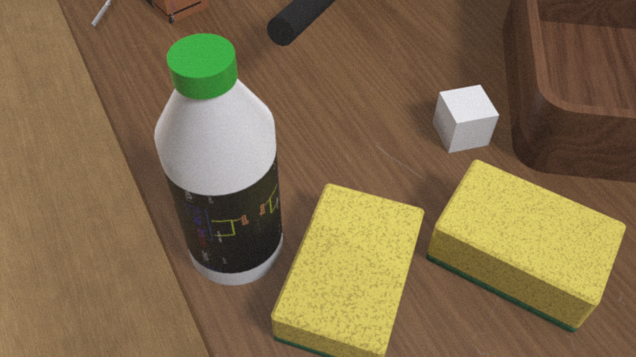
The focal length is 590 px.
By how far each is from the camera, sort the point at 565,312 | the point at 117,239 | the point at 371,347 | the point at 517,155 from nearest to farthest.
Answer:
1. the point at 371,347
2. the point at 565,312
3. the point at 517,155
4. the point at 117,239

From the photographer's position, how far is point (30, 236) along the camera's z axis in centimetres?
119.7

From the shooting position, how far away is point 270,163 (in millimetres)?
304

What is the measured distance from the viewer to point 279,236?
1.194 ft

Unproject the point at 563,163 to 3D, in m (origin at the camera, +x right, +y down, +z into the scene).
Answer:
(0.173, -0.011, 0.414)

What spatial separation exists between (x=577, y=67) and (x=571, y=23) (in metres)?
0.060

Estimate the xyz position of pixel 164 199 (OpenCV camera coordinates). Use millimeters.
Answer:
(-106, 14, 408)

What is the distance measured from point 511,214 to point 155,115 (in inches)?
10.76

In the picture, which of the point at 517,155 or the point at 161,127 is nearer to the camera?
the point at 161,127

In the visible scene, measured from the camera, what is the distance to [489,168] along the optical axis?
376 mm

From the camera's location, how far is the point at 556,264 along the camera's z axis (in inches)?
13.10

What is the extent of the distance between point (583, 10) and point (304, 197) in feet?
1.014

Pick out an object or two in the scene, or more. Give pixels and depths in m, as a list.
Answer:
- cube [465,118]: 0.414 m
- sponge [348,275]: 0.336 m
- bottle [220,163]: 0.279 m

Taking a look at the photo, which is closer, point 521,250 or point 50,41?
point 521,250

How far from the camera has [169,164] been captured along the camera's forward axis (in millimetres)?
286

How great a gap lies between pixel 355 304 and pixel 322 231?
5.1 centimetres

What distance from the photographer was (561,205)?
1.175 feet

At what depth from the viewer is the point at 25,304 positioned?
1106 mm
